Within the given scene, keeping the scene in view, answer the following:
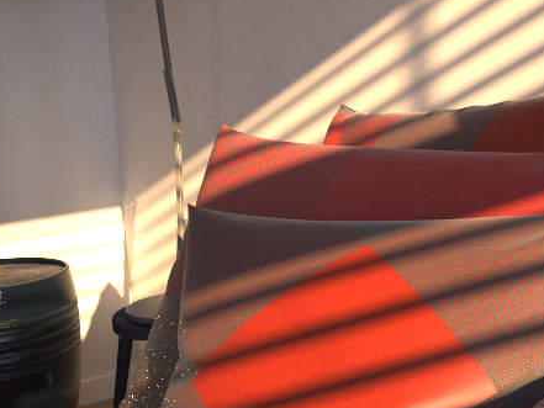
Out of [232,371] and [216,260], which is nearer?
[232,371]

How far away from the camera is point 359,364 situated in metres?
1.23

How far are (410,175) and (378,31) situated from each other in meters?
0.84

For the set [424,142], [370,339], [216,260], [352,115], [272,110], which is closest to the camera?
[370,339]

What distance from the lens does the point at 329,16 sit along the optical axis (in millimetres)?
2450

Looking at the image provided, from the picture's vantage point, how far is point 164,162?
325 centimetres

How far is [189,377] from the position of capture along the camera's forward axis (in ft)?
4.46

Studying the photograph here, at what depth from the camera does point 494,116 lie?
171 cm

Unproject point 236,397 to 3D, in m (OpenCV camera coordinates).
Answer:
(-0.04, 0.22, 1.27)

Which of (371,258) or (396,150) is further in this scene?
(396,150)

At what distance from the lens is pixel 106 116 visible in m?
3.49

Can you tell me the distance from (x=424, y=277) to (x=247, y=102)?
5.17 ft

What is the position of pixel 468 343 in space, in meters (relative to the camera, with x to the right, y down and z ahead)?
(0.22, 0.16, 1.21)

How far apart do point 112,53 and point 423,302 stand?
2.37 meters

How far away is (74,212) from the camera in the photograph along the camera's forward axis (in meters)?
3.46

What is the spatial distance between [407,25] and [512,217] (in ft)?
3.10

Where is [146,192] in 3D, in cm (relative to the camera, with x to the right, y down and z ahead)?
(-39, -3, 339)

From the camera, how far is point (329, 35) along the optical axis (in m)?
2.46

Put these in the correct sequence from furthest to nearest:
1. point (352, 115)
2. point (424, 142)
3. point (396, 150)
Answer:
point (352, 115)
point (424, 142)
point (396, 150)

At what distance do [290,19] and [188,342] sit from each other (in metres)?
1.35

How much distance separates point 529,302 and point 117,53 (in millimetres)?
2392

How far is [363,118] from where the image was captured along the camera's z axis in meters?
2.05

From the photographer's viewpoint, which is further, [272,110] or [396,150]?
[272,110]
